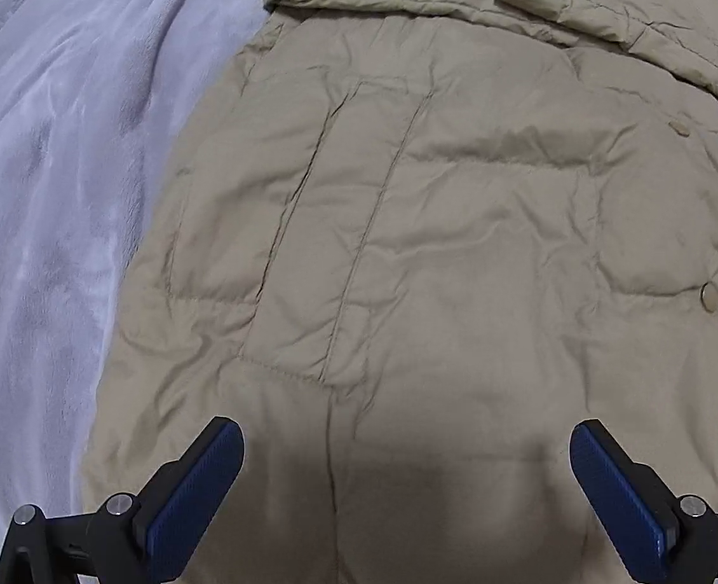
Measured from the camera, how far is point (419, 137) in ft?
0.609

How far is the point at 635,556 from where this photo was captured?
0.055 metres

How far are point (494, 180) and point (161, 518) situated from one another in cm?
18.2

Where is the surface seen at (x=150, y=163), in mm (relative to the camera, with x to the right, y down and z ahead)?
(-147, -90, 239)

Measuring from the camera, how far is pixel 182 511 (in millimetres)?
70

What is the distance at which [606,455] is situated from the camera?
7.8 cm

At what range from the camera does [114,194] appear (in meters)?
0.232

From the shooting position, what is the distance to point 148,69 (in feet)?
0.787

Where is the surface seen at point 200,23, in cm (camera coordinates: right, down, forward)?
(-13.5, -21.7, 24.8)

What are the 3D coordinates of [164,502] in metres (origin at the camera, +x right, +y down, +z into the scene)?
(-0.042, 0.043, 0.067)

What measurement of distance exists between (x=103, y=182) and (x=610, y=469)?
1.034 ft

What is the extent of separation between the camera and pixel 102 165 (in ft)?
0.767

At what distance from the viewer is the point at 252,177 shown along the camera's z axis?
18.3 cm

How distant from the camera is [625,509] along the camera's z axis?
6.3 cm
